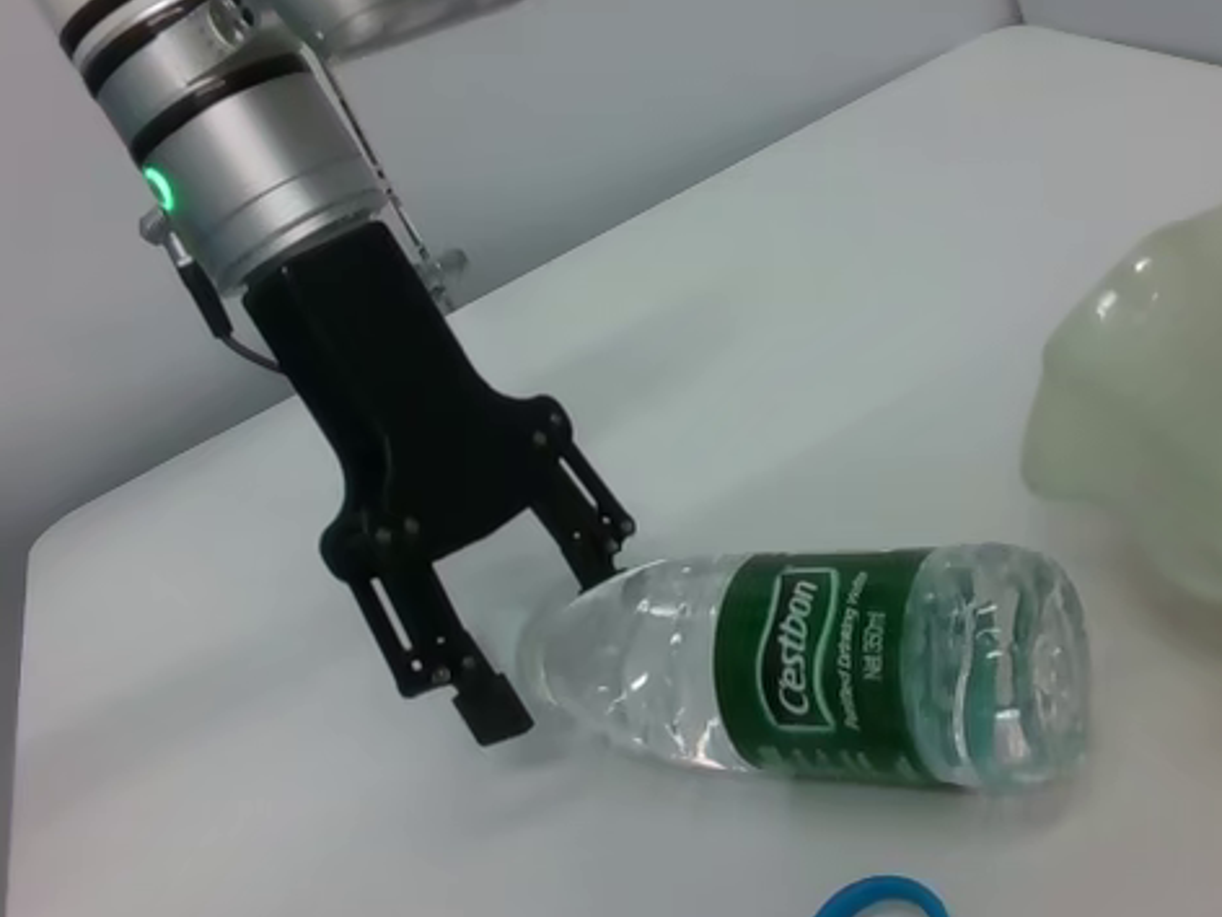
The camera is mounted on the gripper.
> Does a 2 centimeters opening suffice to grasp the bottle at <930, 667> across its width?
no
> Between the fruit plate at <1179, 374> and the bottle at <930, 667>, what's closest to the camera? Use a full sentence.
Of the fruit plate at <1179, 374> and the bottle at <930, 667>, nearest the camera position is the bottle.
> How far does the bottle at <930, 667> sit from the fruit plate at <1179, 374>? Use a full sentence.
A straight line from the fruit plate at <1179, 374> to the bottle at <930, 667> would be 15.4 centimeters long.
